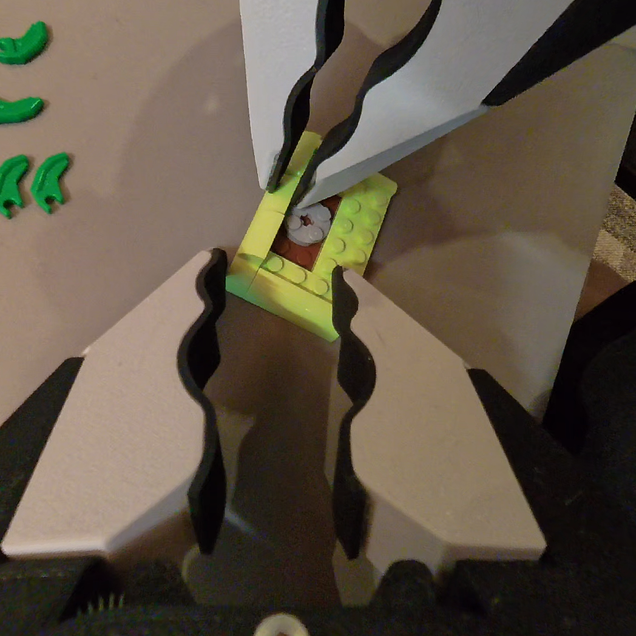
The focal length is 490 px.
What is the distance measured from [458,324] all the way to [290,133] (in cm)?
9.2

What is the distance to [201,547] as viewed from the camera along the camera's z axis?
0.247 feet

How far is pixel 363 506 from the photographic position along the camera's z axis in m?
0.072

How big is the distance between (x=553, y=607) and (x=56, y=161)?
0.501 feet

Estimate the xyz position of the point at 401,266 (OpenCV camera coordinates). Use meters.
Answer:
(0.029, -0.018, 0.176)

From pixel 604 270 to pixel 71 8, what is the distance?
0.296m

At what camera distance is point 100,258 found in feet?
0.455

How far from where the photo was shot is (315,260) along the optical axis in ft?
0.524

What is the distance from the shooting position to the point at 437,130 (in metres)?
0.116

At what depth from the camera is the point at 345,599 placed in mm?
141

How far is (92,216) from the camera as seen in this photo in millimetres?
141

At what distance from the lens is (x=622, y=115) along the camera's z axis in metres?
0.240

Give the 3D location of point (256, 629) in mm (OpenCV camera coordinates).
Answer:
(-7, 33, 52)

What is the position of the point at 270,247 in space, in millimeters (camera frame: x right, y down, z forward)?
(-15, -22, 151)

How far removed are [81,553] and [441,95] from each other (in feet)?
0.352

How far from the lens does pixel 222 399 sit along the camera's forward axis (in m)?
0.142
